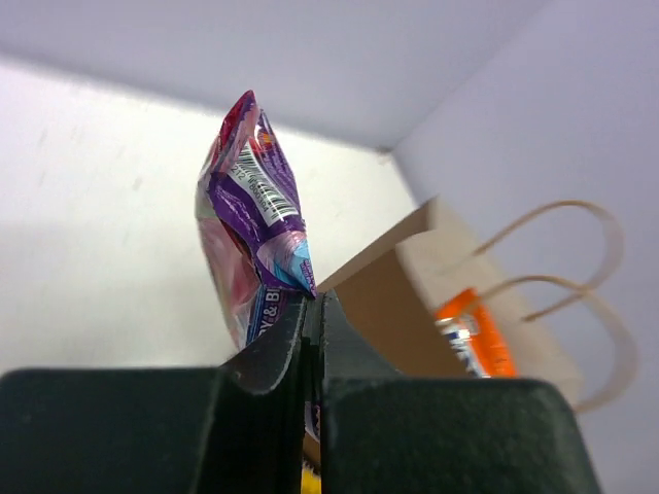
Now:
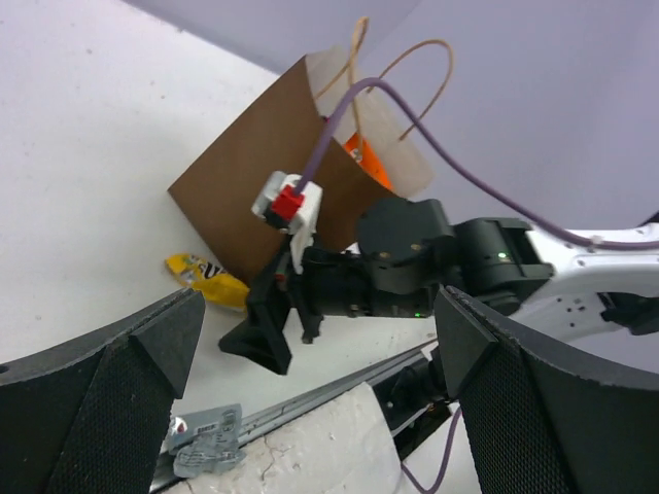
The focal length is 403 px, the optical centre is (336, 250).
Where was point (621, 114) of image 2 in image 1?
out of view
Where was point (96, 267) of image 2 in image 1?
out of view
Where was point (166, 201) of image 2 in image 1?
hidden
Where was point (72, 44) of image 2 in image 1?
[112, 195]
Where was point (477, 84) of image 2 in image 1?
[565, 146]
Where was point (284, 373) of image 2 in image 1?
out of view
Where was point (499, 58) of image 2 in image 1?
[594, 114]
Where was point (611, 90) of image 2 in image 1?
out of view
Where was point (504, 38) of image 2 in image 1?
[598, 90]
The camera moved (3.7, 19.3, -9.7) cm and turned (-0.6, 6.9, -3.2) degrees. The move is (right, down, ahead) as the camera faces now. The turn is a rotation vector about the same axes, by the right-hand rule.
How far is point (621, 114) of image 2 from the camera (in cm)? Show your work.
Match in image 1: out of view, so can't triangulate
Depth ≈ 76.0 cm
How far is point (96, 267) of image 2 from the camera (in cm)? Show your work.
Match in image 1: out of view, so can't triangulate
Depth ≈ 41.7 cm
